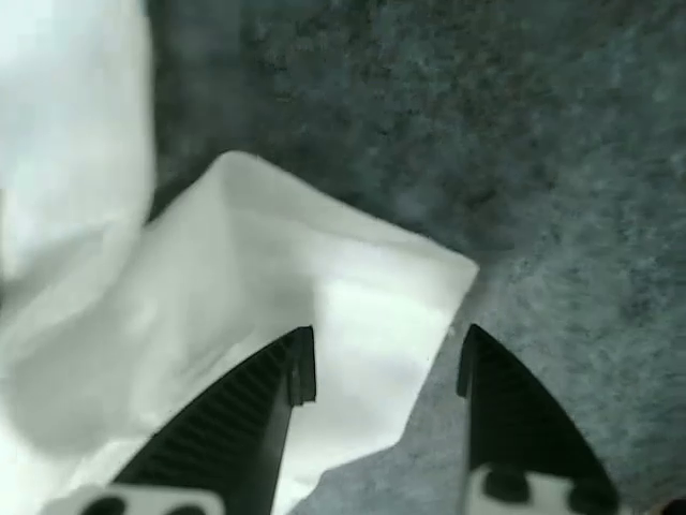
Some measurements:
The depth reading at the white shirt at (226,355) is 4.2 inches.
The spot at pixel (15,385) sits 2.9 inches from the camera.
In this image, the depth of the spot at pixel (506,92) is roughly 4.3 inches.
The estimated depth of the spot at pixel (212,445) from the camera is 3.5 inches.
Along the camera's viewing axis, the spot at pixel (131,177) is 3.5 inches out.
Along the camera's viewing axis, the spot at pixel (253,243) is 4.2 inches out.
